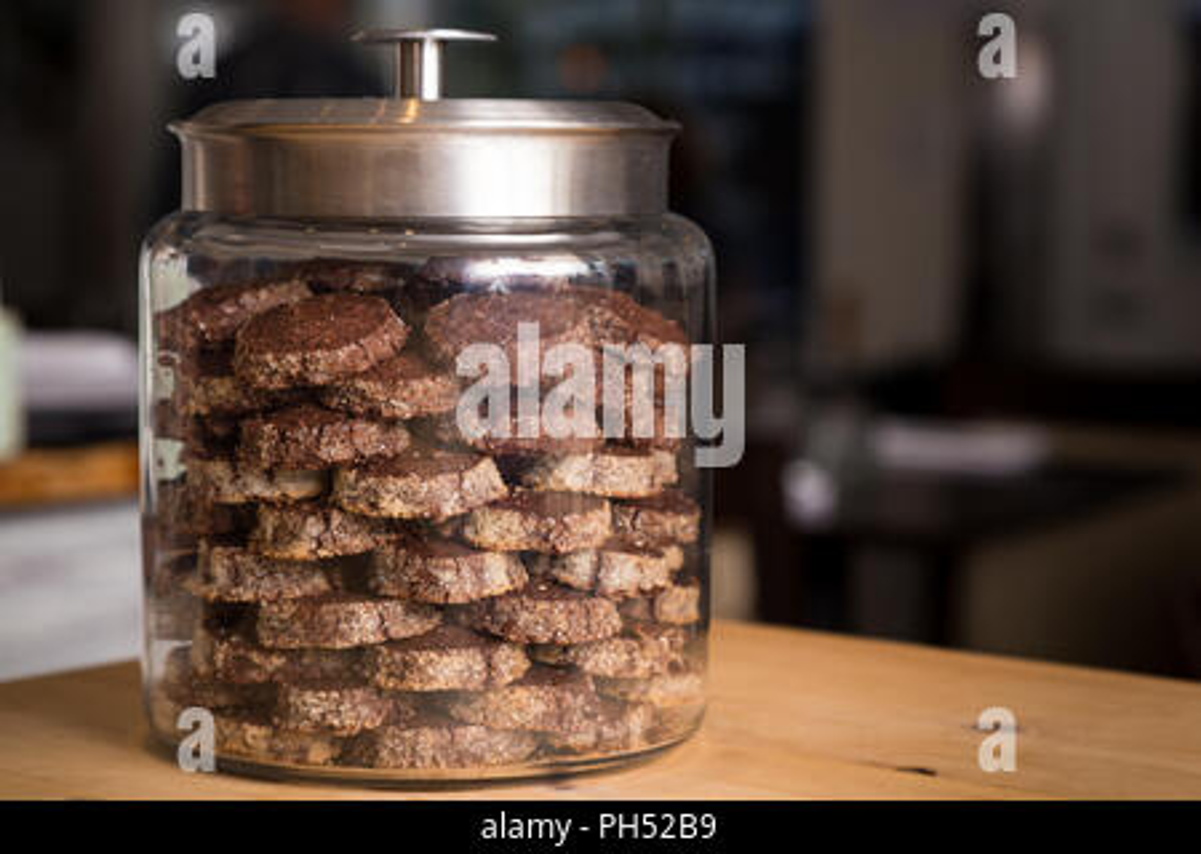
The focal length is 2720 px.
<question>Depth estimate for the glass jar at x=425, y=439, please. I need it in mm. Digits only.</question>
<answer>992</answer>
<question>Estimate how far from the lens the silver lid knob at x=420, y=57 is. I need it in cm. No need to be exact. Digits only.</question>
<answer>103</answer>
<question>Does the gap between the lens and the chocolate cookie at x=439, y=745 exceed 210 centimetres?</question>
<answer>No.</answer>
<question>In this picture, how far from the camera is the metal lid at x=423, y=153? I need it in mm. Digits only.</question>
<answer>995</answer>
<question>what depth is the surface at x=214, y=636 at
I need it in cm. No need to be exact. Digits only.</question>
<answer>102</answer>
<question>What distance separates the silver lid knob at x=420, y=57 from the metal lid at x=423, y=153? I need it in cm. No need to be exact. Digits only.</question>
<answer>5</answer>
